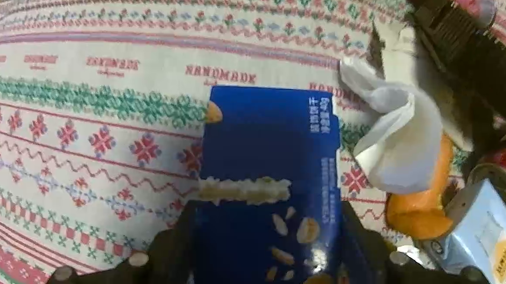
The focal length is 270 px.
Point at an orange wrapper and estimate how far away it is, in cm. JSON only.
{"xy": [424, 211], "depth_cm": 12.3}
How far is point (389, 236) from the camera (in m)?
0.136
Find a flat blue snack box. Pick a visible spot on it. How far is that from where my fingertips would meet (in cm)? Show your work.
Where the fingertips would meet: at (266, 209), depth ~ 13.1 cm
Flat blue snack box: at (270, 171), depth ~ 10.6 cm
Forward = object depth - fingertip depth = 10.6 - 13.1 = -2.5 cm
Right of the fingertips ~ 0.2 cm
Down from the fingertips ~ -2.2 cm
Straight-line distance = sqrt(forward**2 + right**2 + down**2) = sqrt((-2.5)**2 + 0.2**2 + (-2.2)**2) = 3.3 cm
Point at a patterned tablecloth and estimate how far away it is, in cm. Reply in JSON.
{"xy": [82, 127], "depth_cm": 13.0}
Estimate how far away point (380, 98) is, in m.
0.123
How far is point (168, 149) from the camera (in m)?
0.133
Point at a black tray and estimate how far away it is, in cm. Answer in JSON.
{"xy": [490, 75], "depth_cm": 9.8}
